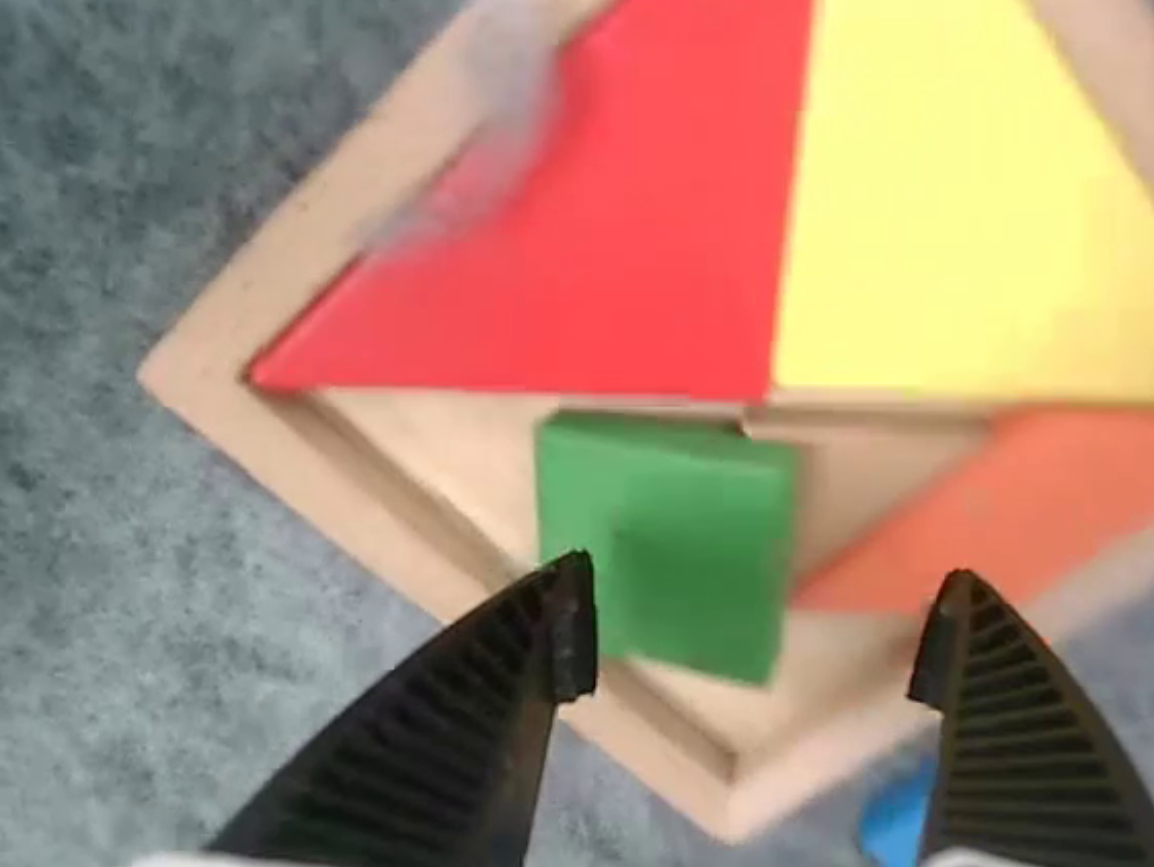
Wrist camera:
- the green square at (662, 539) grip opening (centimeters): 3.6
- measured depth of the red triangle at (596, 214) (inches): 4.4
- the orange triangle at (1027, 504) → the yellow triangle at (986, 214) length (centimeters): 4.3
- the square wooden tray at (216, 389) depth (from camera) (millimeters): 124
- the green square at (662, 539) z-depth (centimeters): 12.8
